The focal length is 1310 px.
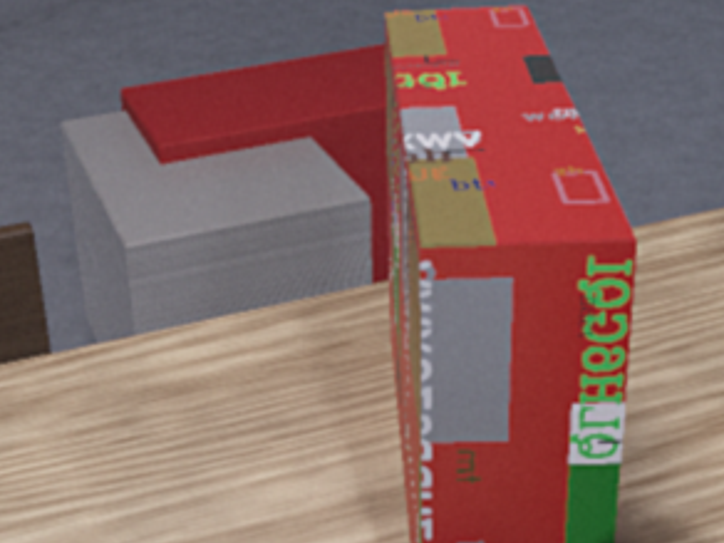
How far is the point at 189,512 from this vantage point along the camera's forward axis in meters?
0.531

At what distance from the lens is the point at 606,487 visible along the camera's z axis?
0.421m

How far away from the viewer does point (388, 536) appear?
20.41 inches

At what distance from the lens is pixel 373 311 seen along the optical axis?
665 millimetres

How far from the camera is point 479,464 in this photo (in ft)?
1.365

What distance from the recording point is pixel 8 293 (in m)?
1.715

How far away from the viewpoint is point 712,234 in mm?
730

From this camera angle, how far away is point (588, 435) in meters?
0.411

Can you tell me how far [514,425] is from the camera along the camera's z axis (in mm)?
409
